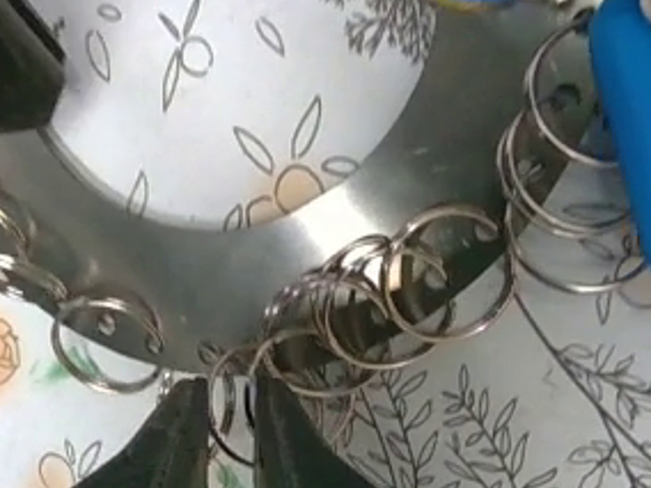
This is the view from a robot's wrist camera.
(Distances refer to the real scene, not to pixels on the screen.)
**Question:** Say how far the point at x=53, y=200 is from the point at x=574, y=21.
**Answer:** 10.1 centimetres

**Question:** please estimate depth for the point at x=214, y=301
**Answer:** 16.8 centimetres

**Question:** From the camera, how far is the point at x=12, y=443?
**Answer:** 18.9 centimetres

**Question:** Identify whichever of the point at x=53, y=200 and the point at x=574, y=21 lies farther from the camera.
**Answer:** the point at x=53, y=200

